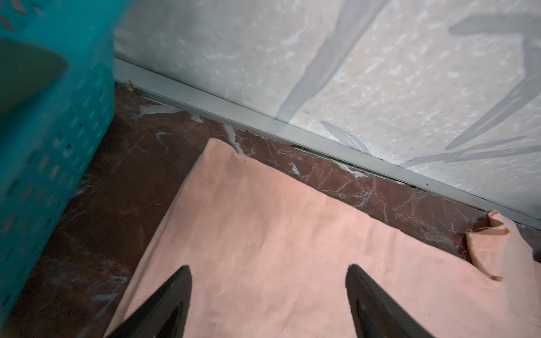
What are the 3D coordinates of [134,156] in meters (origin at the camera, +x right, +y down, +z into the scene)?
(-0.100, -0.008, 0.140)

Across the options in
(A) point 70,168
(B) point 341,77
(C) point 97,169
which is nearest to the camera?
(A) point 70,168

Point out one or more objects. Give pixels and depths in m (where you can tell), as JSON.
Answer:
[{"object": "red marble table", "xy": [131, 180], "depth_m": 0.135}, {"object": "peach shirt", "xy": [264, 223], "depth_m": 0.163}, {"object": "teal basket", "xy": [44, 147]}, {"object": "patterned wall", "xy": [381, 73], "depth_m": 0.161}]

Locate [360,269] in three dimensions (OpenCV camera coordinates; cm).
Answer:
(4.2, 4.4, 8.7)

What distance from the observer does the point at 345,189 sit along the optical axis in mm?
209

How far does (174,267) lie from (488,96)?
0.953ft

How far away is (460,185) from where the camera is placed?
0.326m

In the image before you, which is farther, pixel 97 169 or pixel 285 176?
pixel 285 176

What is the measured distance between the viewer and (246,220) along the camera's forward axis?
15.8 cm

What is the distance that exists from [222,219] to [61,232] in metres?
0.096

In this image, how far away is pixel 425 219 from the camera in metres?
0.248

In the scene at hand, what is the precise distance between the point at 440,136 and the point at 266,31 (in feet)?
0.748

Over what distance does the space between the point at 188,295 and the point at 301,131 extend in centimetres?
18.8

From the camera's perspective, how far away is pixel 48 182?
9.1 cm

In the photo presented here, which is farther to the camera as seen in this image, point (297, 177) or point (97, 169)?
point (297, 177)

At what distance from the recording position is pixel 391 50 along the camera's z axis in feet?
0.468

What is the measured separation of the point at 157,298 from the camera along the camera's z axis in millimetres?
71

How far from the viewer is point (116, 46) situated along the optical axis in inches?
6.47
